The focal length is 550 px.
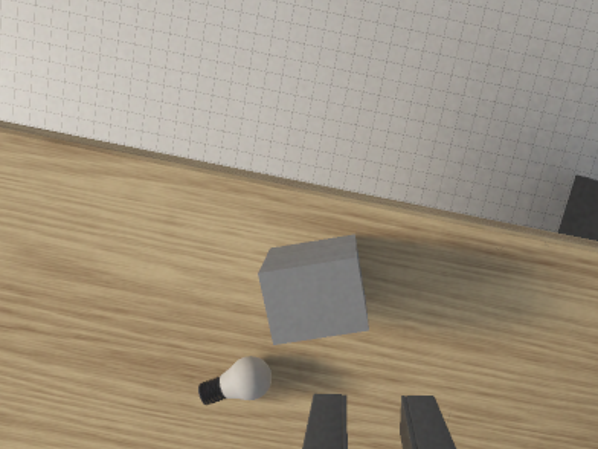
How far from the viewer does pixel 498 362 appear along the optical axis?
31.4 cm

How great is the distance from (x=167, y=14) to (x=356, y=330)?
0.79m

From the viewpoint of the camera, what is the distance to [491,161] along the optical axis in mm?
922

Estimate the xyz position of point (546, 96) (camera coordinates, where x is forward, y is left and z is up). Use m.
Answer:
(0.893, -0.409, 0.209)

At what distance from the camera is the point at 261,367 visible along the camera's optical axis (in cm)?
30.8

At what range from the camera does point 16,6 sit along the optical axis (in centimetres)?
93.3

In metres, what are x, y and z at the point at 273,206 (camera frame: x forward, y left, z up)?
(0.305, 0.013, 0.009)

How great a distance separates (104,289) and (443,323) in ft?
0.64

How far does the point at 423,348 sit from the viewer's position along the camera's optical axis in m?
0.32

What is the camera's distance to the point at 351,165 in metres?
0.94

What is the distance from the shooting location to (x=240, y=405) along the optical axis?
333mm

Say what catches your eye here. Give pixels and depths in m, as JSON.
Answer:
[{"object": "bulb", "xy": [238, 382], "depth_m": 0.304}, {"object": "block", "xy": [313, 290], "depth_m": 0.264}]

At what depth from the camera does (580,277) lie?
30.0cm
